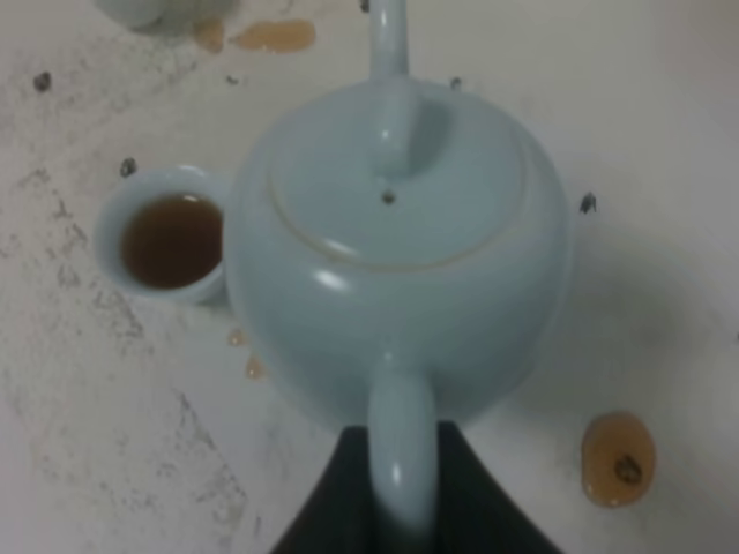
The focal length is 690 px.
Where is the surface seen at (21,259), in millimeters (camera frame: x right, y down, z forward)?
(-152, -9, 307)

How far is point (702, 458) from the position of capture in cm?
26.0

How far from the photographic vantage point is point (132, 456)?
0.271m

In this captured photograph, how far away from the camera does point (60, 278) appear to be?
302mm

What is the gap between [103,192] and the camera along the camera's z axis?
0.318 metres

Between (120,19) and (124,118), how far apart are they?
0.049 m

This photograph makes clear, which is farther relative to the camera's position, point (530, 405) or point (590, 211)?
point (590, 211)

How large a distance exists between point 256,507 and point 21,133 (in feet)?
0.688

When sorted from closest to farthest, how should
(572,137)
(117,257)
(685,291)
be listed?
(117,257)
(685,291)
(572,137)

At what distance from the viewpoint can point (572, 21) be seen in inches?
13.59

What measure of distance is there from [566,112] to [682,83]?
57mm

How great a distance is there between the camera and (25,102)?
0.341 m

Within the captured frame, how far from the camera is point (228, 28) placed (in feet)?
1.160

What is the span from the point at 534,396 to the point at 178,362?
0.143 m

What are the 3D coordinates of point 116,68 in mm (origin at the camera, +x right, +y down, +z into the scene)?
(-124, -104, 346)

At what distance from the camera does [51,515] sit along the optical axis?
0.264 metres

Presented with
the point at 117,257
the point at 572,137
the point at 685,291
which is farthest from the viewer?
the point at 572,137

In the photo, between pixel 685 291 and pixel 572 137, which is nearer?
pixel 685 291

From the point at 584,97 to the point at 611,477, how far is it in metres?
0.172

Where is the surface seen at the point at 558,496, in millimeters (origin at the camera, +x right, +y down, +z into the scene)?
(69, 79, 257)

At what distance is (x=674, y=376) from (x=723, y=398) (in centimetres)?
1.9

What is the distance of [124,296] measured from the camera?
29.8 centimetres

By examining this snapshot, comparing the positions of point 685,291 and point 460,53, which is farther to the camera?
point 460,53
